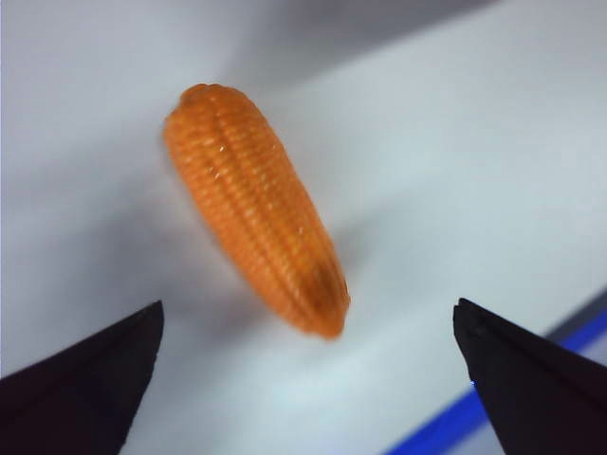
<question>Identify whether the end effector should move up or down in the wrist image to point at the corn. Answer in a sentence.</question>
<answer>That's a move up.</answer>
<question>L/R offset to the corn from the tips? A rough figure will do. Tell me briefly.</question>
<answer>Maybe 1 inch left.</answer>
